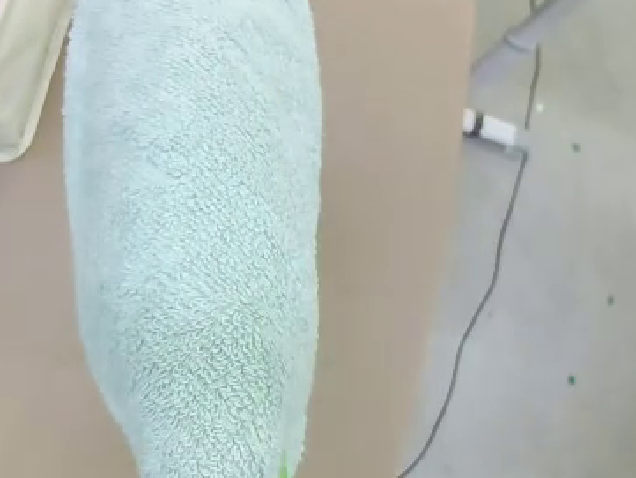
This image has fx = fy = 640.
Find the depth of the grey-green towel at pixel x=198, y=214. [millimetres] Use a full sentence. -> Relative to the camera, the grey-green towel at pixel x=198, y=214 sits at a depth of 128 mm.
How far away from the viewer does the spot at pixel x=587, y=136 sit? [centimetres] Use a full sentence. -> The distance from the camera to the spot at pixel x=587, y=136 is 167.2 cm.
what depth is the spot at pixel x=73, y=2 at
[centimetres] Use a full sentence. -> Looking through the camera, the spot at pixel x=73, y=2 is about 50.1 cm away.
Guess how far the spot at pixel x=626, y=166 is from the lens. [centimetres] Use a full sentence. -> The distance from the camera to the spot at pixel x=626, y=166 is 169.0 cm.
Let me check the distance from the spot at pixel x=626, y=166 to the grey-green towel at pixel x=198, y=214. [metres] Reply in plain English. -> Straight-line distance, the spot at pixel x=626, y=166 to the grey-green towel at pixel x=198, y=214: 1.823 m.
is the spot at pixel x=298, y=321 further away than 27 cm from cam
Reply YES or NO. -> NO
